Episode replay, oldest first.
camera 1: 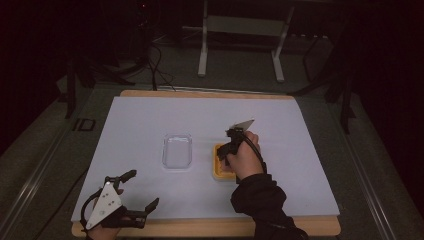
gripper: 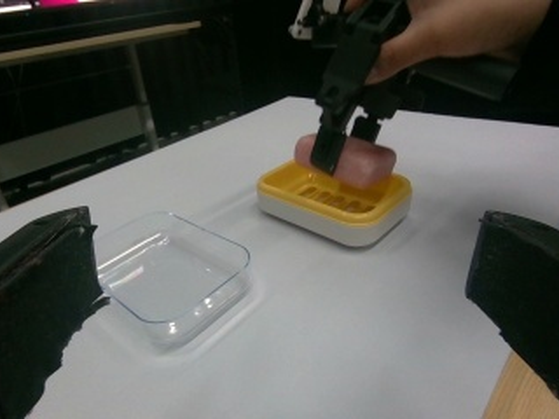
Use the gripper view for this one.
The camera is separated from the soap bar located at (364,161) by 31.3 centimetres.
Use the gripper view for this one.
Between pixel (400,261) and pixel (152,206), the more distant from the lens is pixel (152,206).
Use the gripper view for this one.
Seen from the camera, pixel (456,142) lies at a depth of 52.2 centimetres.
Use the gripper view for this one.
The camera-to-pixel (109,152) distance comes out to 219.3 centimetres.
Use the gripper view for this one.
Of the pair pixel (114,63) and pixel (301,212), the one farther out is pixel (114,63).
